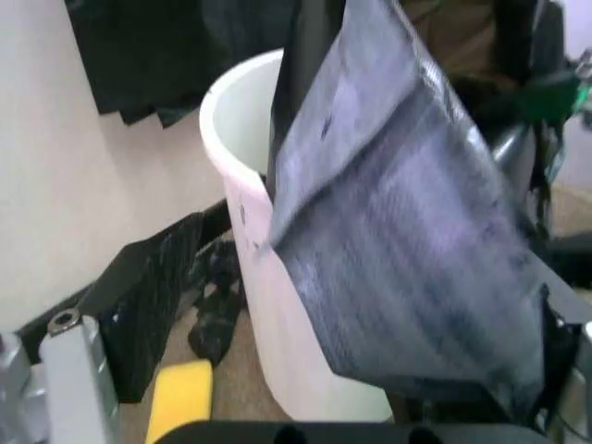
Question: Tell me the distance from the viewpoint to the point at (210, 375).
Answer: 36.6 cm

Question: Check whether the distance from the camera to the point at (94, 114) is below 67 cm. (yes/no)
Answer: yes

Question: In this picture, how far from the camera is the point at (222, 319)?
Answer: 44.8 cm

